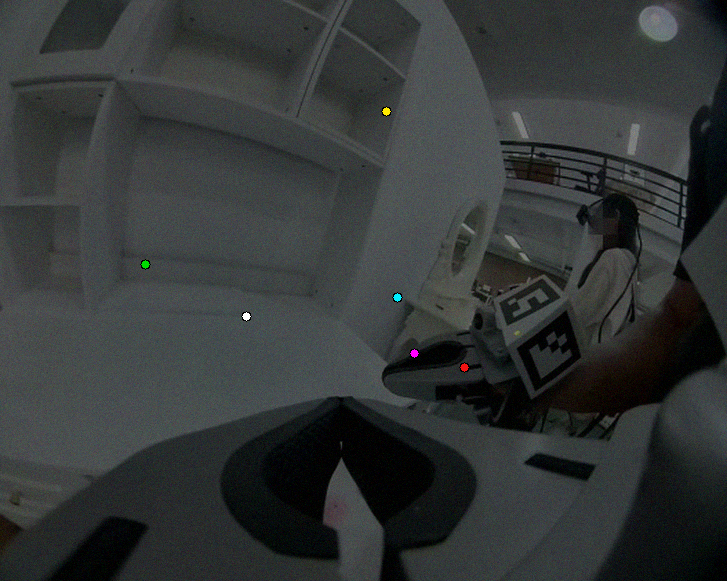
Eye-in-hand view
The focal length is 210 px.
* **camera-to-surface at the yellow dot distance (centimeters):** 55
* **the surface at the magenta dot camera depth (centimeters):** 24
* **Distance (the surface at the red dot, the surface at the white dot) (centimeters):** 53
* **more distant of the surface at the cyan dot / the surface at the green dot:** surface at the cyan dot
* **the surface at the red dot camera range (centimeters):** 18
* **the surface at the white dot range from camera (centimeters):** 51
